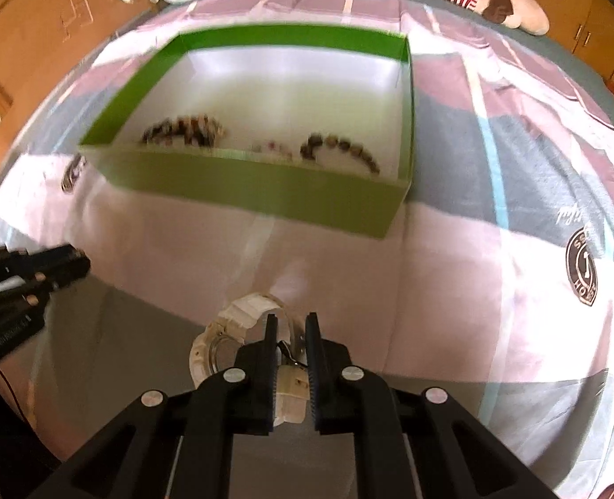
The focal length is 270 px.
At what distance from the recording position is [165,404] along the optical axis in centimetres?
6.1

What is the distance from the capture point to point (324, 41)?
0.758 ft

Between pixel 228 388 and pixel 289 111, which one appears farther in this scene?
pixel 289 111

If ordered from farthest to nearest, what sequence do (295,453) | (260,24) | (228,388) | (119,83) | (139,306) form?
(119,83)
(260,24)
(139,306)
(295,453)
(228,388)

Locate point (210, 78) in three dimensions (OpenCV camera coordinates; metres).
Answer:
(-0.123, -0.226, 0.290)

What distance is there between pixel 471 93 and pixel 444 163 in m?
0.15

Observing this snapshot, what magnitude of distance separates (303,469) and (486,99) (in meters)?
0.42

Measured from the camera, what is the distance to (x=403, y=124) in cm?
18.6

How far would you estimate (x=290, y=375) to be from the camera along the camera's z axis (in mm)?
114

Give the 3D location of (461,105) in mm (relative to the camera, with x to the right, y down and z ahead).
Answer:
(189, -174, 258)

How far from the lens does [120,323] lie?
0.599ft

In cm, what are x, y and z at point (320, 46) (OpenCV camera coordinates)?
(1.8, -22.2, 23.9)

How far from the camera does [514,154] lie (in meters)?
0.23

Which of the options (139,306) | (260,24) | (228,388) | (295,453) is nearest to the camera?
(228,388)

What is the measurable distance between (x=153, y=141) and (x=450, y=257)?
0.29 meters

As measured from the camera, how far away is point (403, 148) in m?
0.17

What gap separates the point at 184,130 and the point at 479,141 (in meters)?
0.31

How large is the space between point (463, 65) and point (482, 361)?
0.36 meters

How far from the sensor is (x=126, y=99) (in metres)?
0.21

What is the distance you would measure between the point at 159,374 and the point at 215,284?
0.08 meters

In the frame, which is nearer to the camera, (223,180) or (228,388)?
(228,388)

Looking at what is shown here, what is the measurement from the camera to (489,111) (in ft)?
0.81

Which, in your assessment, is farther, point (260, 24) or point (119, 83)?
point (119, 83)
